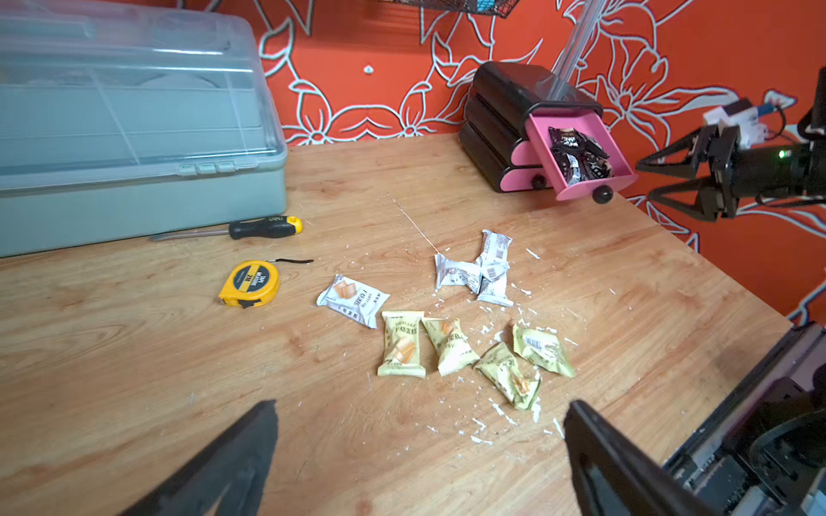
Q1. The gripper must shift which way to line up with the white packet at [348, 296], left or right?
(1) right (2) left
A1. (2)

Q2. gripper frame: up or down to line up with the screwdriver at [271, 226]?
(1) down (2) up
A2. (1)

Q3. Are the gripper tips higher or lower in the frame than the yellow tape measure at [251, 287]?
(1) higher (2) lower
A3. (2)

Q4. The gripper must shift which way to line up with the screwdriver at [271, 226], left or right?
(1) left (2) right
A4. (1)

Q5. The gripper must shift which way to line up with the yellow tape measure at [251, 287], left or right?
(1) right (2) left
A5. (2)

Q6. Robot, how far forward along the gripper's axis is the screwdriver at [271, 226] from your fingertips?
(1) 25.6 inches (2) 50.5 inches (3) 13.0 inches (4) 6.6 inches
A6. (3)

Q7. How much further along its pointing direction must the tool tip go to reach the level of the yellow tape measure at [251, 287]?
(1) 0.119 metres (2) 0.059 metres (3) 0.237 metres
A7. (3)

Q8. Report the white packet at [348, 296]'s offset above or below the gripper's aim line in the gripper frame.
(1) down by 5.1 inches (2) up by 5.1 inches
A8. (1)

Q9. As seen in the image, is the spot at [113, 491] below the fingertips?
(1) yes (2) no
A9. (1)

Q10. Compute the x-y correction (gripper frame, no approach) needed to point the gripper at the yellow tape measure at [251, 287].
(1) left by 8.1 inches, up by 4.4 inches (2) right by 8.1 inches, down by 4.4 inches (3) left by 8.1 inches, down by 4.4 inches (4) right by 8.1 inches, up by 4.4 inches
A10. (3)

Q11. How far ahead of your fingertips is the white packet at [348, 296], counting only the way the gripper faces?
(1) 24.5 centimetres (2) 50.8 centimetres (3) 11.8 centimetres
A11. (1)

